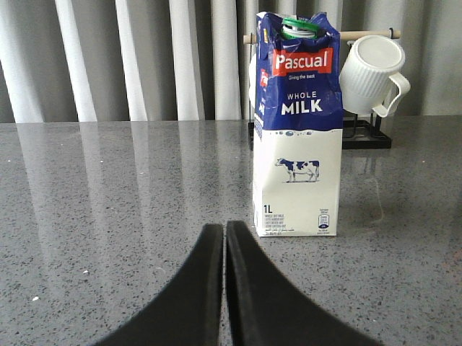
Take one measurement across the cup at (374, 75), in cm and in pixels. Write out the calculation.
Actual size: about 11.2 cm
Edges: (374, 35), (374, 111)
Size in pixels = 111 - 35 = 76 px
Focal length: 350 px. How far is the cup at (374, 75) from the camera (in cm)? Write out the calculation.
Distance from the camera = focal length * actual size / size in pixels = 350 * 11.2 / 76 = 51.6 cm
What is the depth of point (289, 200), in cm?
32.4
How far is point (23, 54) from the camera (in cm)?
74.0
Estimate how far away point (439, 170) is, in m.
0.485
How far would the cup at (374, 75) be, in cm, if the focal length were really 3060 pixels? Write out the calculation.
Distance from the camera = focal length * actual size / size in pixels = 3060 * 11.2 / 76 = 450.9 cm
